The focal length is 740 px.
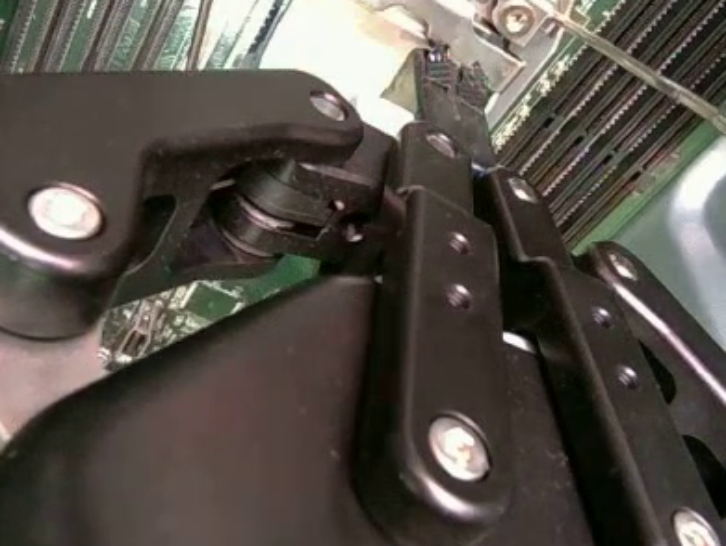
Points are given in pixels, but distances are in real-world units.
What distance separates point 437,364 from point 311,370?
0.043 ft

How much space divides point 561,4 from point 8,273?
142mm

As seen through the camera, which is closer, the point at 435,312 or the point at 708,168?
the point at 435,312

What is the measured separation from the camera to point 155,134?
0.090 meters

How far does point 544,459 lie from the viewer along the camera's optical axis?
83 mm

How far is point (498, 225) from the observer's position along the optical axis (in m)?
0.120

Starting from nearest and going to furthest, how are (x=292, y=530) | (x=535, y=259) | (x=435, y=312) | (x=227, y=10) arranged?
(x=292, y=530) < (x=435, y=312) < (x=535, y=259) < (x=227, y=10)

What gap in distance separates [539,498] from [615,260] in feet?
0.197

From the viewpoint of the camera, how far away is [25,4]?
169 millimetres

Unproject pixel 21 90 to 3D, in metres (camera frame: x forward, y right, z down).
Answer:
(0.083, -0.039, -0.021)

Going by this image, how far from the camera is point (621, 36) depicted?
6.80 inches

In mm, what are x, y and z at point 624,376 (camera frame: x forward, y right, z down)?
(92, 33, 13)

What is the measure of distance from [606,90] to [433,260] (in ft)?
0.373

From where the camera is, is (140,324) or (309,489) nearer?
(309,489)

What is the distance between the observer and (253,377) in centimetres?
7.3

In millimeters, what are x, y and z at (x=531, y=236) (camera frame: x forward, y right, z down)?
(117, 27, -6)

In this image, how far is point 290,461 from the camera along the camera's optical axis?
6.8cm

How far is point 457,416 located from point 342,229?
0.056 meters

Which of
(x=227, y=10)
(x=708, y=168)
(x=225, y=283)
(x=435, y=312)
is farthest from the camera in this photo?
(x=225, y=283)

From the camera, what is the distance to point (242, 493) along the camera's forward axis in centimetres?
6.3

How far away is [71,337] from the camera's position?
7.7cm

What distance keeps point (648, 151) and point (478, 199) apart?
88 millimetres

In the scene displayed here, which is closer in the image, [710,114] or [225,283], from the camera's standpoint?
[710,114]
